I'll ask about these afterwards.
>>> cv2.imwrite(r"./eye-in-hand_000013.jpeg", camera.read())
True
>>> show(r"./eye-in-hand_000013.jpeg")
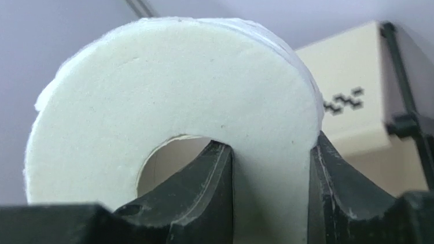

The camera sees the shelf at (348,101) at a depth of 16.7 inches.
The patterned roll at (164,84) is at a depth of 4.6 inches.
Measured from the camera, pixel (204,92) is 4.6 inches away.
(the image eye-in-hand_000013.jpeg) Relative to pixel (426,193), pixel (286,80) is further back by 3.1 inches.
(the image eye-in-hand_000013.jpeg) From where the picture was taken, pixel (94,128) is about 4.9 inches away.
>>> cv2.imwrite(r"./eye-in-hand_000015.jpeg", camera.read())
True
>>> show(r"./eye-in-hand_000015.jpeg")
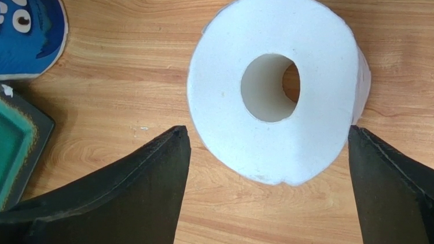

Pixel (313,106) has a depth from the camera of 8.1 inches.
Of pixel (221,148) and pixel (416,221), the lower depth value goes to pixel (416,221).
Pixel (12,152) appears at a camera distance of 17.6 inches.
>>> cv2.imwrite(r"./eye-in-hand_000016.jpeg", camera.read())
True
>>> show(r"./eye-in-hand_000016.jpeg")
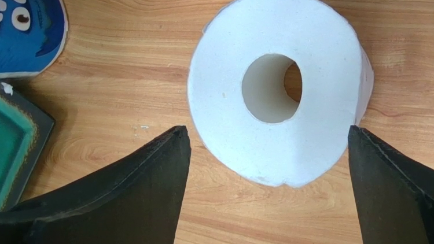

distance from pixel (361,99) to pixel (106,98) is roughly 10.8 inches
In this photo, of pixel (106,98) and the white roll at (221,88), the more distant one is pixel (106,98).
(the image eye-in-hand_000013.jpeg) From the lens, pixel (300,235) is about 5.1 inches away.
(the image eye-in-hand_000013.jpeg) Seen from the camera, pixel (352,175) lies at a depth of 3.5 inches.
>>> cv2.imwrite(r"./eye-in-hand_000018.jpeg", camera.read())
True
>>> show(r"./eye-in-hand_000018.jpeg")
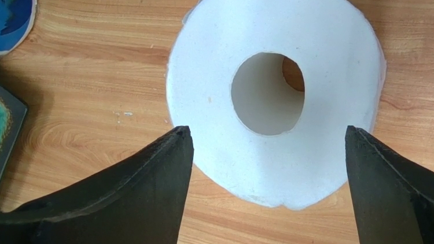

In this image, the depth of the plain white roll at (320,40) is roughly 6.2 inches.
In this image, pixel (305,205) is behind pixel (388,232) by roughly 3.6 inches.
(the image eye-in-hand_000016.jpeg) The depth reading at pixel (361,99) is 8.1 inches.
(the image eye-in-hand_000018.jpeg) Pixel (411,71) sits 9.7 inches from the camera.
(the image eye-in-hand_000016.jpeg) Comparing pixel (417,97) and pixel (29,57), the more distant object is pixel (29,57).
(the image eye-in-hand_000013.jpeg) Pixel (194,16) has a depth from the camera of 30.6 inches.
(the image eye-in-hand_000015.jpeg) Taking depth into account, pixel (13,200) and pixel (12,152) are 2.1 inches apart.
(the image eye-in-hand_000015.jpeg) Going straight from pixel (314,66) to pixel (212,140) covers 3.0 inches.
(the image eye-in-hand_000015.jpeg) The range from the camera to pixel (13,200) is 17.6 inches.
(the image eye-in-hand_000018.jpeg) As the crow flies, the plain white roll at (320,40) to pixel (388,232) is 3.7 inches.
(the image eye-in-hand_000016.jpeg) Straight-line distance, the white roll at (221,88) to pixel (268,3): 2.3 inches.
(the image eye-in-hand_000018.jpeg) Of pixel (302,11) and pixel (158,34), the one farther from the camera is pixel (158,34).
